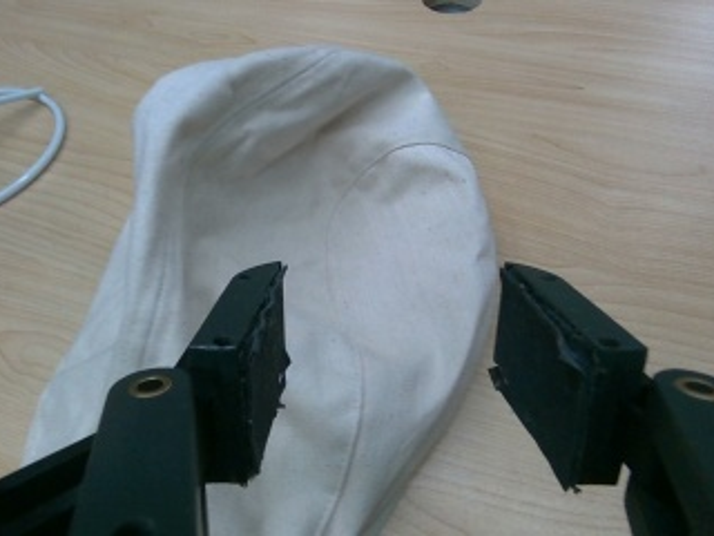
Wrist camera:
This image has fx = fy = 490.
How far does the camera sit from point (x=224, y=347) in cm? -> 7.2
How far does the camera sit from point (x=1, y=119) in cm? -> 34.1
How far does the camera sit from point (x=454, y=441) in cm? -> 19.8
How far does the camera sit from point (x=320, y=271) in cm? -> 23.5
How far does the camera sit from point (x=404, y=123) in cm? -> 24.3
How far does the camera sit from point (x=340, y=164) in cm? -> 24.7
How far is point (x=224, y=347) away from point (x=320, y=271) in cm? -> 16.3
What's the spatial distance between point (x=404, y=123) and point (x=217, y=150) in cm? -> 10.1
